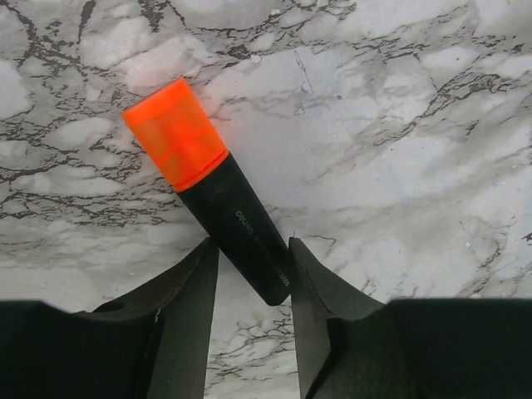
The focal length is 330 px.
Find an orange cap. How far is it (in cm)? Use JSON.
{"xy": [169, 122], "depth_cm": 11.1}
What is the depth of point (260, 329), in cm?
18.4
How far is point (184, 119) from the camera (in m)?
0.11
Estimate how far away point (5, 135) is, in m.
0.12
